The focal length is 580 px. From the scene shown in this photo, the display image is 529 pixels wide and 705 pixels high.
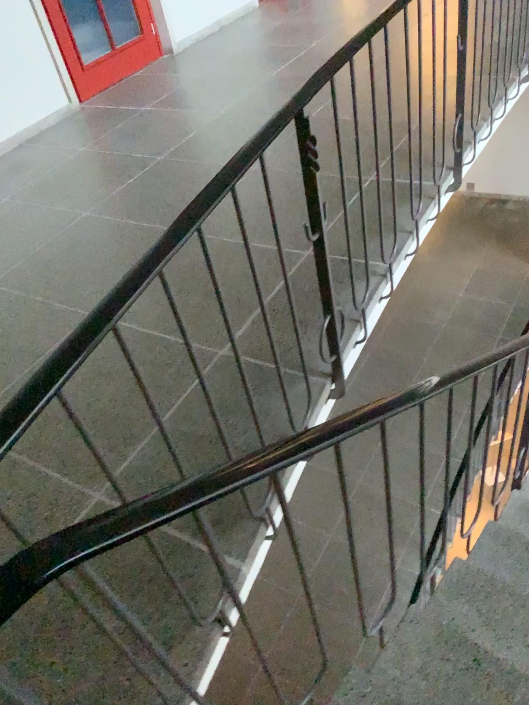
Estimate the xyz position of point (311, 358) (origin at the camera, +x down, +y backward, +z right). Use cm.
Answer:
(5, -205, 17)

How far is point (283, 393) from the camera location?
1.88m

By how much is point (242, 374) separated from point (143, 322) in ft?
1.51

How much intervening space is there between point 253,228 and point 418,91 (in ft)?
3.62

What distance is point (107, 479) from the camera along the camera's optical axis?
1753mm

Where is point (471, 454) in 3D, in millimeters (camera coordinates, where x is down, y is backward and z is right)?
(345, -1844, 656)

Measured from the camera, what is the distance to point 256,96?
414cm

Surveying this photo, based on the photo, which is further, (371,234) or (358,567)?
(371,234)

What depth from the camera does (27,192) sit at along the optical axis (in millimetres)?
3559

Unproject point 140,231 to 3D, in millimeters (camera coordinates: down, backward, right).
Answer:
(-581, -2986, -627)

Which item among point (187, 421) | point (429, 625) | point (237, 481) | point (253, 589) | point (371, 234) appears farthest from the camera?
point (371, 234)

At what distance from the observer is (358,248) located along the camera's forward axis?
8.18 ft

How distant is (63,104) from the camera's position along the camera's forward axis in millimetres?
4551

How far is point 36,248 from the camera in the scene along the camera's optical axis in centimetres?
301

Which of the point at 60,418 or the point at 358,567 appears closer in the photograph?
the point at 358,567

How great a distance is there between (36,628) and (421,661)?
1.00 meters

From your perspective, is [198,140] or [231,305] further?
[198,140]

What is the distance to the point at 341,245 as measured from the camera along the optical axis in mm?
2416

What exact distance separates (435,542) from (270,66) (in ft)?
13.2

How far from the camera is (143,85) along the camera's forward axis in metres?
4.84

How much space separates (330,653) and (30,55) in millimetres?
4388

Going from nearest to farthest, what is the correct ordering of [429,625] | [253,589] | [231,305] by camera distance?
1. [253,589]
2. [429,625]
3. [231,305]

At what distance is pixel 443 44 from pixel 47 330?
235 cm
